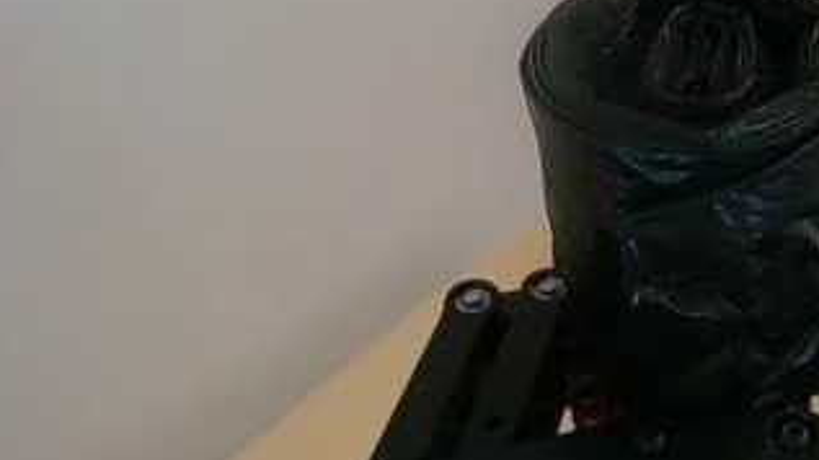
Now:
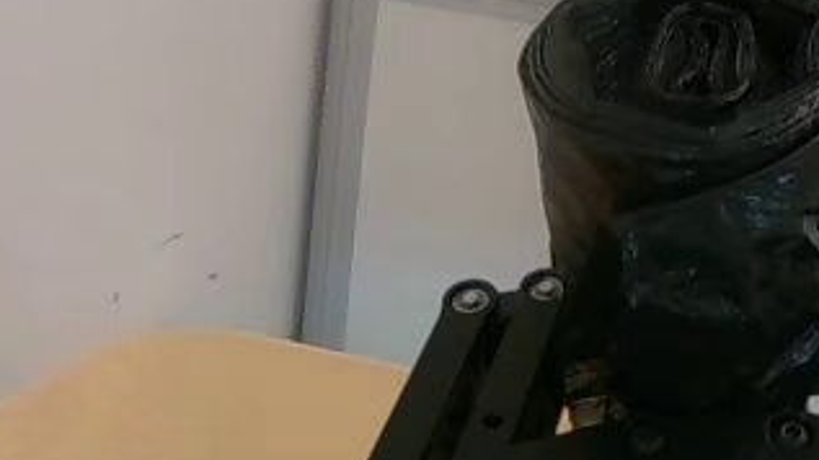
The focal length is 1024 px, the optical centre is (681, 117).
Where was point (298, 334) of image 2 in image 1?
hidden
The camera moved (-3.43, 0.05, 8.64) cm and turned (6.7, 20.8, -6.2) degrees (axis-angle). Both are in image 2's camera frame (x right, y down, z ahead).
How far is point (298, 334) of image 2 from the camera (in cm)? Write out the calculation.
Same point in image 1: hidden, so can't triangulate
Depth by eye: about 72.7 cm
